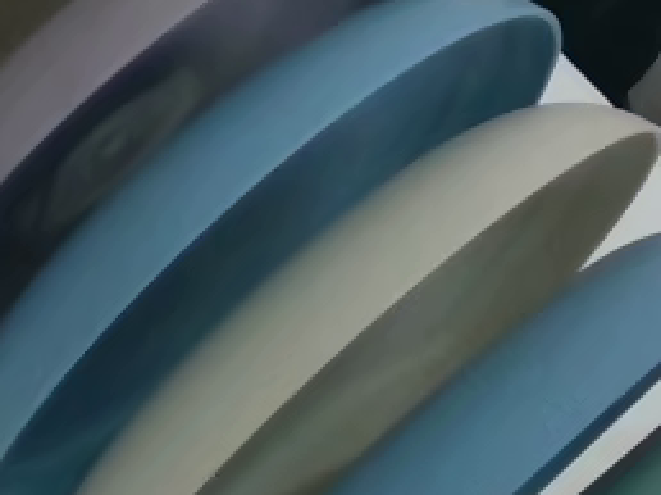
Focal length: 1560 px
Question: From the camera, how far is the surface at x=183, y=1?
Answer: Approximately 33.5 cm.

Question: For this image, determine the depth of the surface at x=441, y=14.
Answer: Approximately 35.4 cm.

Question: How far away does the surface at x=52, y=101 sit from the point where this was shot?
Answer: Approximately 33.1 cm.

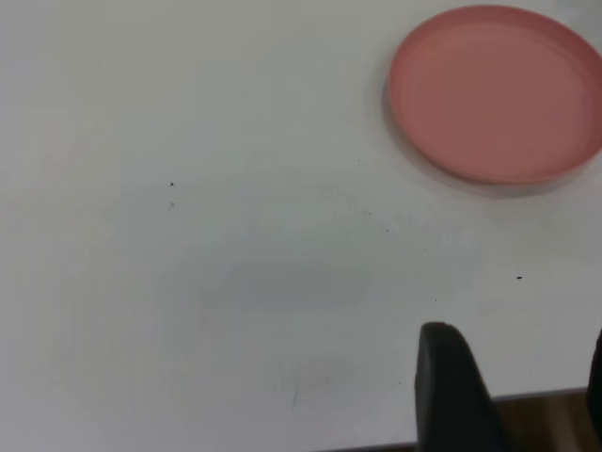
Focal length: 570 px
Question: From the camera, how far is the plate located at x=499, y=89?
Answer: Approximately 52.4 cm.

Question: For this image, determine the depth of the surface at x=319, y=88.
Answer: Approximately 52.4 cm.

Question: How far away does the surface at x=37, y=231 sit from the point where this was shot?
Answer: Approximately 45.7 cm.

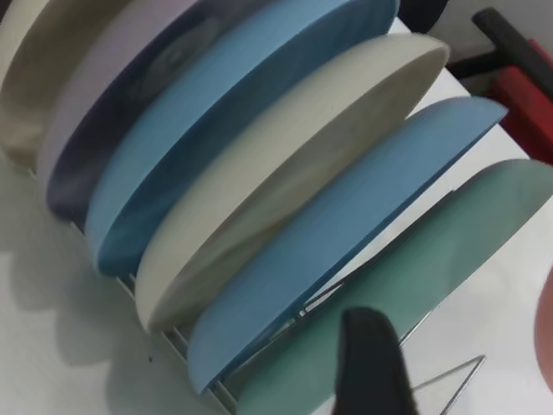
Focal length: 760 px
Question: From the camera, how far is the surface at x=87, y=259?
Answer: Approximately 45.1 cm.

Question: For this image, determine the depth of the surface at x=20, y=26.
Answer: Approximately 33.4 cm.

Question: How far away does the surface at x=443, y=329 sit from the point where this was shot?
Answer: Approximately 58.7 cm.

